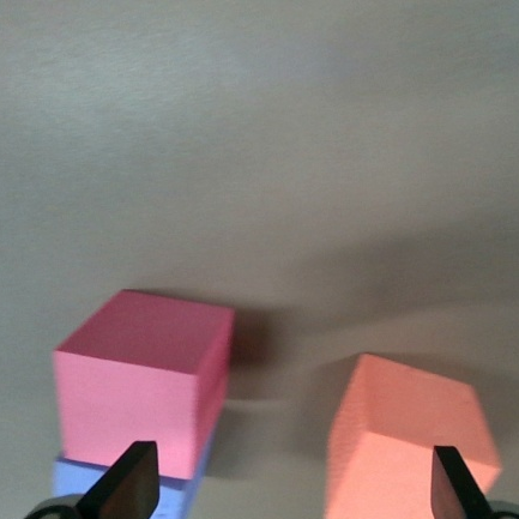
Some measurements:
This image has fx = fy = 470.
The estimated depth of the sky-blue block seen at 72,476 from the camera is 8.6 inches.
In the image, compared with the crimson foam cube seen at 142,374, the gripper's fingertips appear lower.
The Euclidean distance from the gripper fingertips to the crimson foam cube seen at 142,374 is 2.9 inches.
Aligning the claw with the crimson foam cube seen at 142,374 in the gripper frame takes 2.5 inches left and 1.0 inches up.
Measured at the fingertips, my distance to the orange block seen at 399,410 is 2.6 inches.
